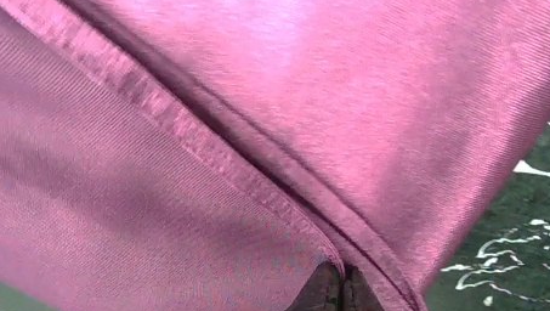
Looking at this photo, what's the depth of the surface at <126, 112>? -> 12.1 cm
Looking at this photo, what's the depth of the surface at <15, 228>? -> 13.8 cm
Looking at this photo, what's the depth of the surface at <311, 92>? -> 11.7 cm
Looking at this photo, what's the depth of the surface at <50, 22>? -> 11.5 cm
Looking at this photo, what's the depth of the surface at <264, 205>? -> 12.6 cm
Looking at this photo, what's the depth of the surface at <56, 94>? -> 12.2 cm
